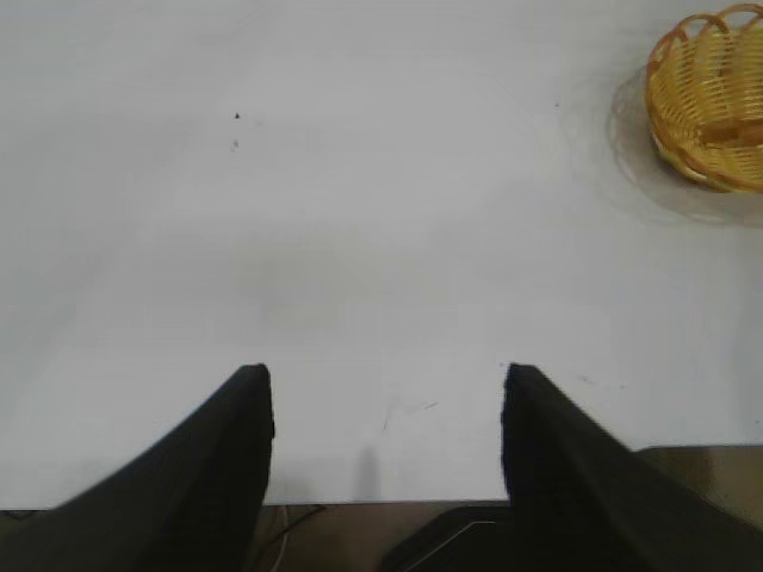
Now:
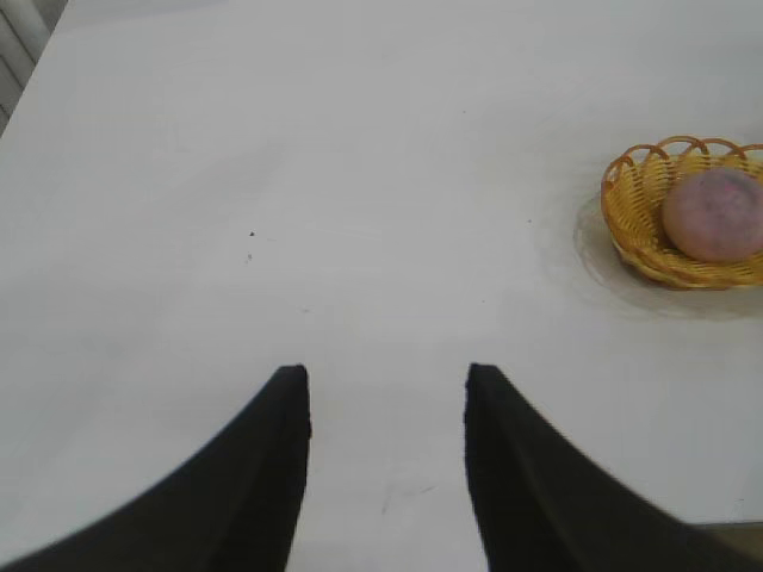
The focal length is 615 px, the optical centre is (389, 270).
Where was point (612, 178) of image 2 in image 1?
[659, 56]
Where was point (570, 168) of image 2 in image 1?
[608, 38]
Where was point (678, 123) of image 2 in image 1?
out of view
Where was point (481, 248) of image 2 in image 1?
[498, 136]
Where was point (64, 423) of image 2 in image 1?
[43, 329]
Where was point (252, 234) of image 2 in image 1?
[237, 116]
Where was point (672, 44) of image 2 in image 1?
out of view
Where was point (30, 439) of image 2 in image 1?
[7, 345]
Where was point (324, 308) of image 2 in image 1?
[321, 205]
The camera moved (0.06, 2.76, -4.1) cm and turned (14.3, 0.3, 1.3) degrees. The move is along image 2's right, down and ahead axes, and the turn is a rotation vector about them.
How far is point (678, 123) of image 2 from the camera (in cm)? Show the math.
Match in image 1: out of view, so can't triangulate
Depth ≈ 50.3 cm
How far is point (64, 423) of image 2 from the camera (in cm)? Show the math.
Match in image 1: (43, 329)
Lens distortion: small
Corrected for the turn = (43, 329) rotated by (-14.3, -0.3, -1.3) degrees = (21, 500)
Shift in y = 500 − 423 = 77 px
Pixels from centre = 500 − 270 = 230 px
Depth = (focal length × move down − pixels from centre × move ahead) / shift = (615 × 2.76 − 230 × (-4.1)) / 77 = (1697.4 − (-943)) / 77 = 2640.4 / 77 = 34.3 cm
